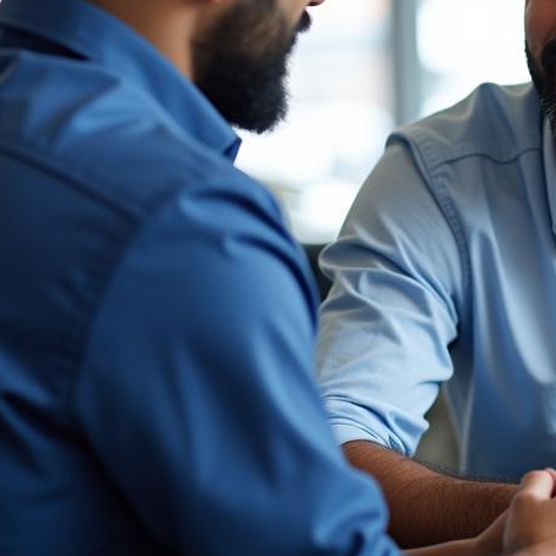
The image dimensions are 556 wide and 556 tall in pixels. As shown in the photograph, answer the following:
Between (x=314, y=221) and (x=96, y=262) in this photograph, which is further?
(x=314, y=221)

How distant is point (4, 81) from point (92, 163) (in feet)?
0.48

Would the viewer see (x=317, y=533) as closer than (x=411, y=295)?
Yes

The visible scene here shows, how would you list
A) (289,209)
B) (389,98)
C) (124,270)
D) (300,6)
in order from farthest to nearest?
(389,98)
(289,209)
(300,6)
(124,270)

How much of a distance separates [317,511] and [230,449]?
8cm

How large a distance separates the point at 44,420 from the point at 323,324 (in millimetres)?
964

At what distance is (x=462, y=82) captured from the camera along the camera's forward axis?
10.8 m

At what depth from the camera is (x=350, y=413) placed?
213 centimetres

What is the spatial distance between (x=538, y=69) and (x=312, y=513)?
3.55 feet

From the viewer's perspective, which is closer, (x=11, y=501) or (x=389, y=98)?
(x=11, y=501)

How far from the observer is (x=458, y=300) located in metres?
2.28

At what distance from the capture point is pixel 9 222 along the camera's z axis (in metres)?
1.33

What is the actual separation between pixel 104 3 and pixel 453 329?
0.91m

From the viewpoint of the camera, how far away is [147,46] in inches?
57.9

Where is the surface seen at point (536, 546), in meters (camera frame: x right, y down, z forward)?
(0.23, 0.23, 1.60)

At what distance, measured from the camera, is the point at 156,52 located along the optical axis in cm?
148

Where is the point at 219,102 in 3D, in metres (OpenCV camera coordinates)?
(-0.05, -0.15, 1.55)

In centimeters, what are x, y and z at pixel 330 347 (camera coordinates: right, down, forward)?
(6, 8, 220)

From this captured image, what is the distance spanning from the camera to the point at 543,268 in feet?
7.39

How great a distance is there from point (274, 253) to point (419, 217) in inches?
37.5

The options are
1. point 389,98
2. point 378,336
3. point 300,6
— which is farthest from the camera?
point 389,98

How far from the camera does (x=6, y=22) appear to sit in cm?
150

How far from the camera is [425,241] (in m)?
2.28
